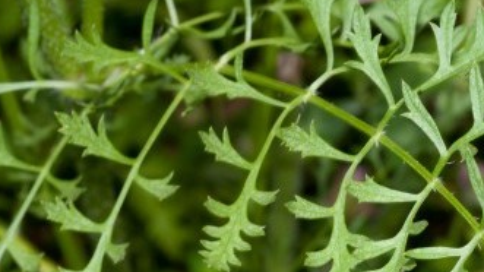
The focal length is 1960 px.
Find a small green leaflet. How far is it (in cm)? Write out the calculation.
Pixel: (231, 211)
Endpoints: (227, 132), (230, 269)
Apparent size = sqrt((230 - 227)**2 + (269 - 132)**2) = 137 px
Real size ~ 2.8 cm
Depth = focal length * real size / apparent size = 1960 * 2.8 / 137 = 40.1 cm
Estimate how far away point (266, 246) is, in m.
0.568
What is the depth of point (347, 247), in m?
0.402
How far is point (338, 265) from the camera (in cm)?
39.3
